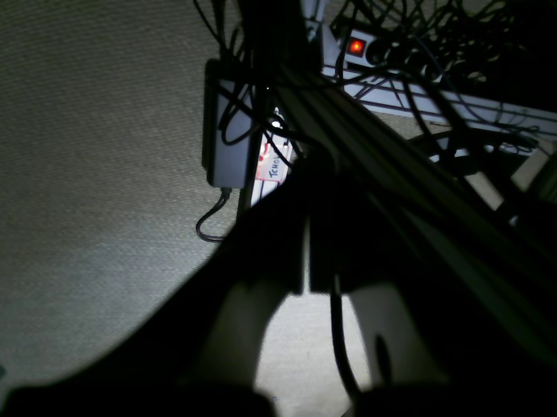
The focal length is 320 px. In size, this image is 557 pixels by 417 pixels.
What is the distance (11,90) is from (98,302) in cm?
47.0

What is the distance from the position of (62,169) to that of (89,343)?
0.492 metres

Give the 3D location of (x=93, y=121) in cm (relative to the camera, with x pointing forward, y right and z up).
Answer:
(57.0, -30.3, 14.5)

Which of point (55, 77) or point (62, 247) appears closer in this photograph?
point (55, 77)

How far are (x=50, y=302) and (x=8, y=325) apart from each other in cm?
12.0

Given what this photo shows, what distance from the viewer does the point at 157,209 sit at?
0.674 metres

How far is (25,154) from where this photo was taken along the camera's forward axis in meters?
0.586

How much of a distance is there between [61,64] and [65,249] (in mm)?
363

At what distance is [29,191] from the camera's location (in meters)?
0.621

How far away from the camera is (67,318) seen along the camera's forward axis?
800mm

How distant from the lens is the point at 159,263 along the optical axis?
2.456 ft

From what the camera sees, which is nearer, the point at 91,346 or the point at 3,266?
the point at 3,266

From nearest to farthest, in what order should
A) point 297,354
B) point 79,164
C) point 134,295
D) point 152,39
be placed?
point 152,39
point 79,164
point 134,295
point 297,354

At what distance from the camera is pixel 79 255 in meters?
0.709

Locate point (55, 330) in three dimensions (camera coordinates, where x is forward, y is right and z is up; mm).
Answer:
(816, -523, -291)

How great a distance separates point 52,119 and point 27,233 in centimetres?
24.5

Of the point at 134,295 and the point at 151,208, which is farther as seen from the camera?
the point at 134,295

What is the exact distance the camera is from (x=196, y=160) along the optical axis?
627 millimetres

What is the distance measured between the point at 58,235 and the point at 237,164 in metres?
0.392

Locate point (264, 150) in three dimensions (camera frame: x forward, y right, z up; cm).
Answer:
(56.5, -2.2, 10.1)

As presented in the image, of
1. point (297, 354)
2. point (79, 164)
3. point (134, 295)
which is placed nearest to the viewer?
point (79, 164)

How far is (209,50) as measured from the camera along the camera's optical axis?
53.3 centimetres

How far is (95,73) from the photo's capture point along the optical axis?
534 millimetres
